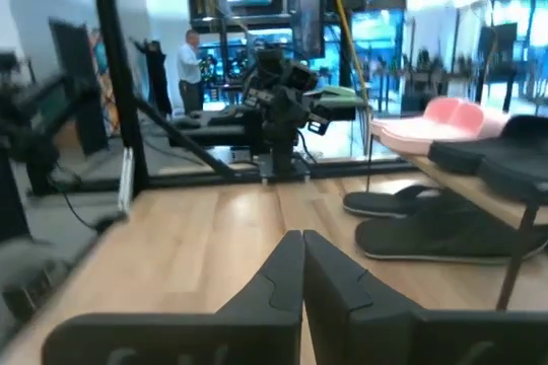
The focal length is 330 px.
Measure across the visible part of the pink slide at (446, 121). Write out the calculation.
Actual size ≈ 17.3 cm
Edge pixels: (380, 139), (493, 110)
Size in the image = √((493 - 380)² + (139 - 110)²) = 117 px
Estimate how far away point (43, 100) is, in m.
0.794
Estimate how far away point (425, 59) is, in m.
4.208
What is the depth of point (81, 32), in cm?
377.2
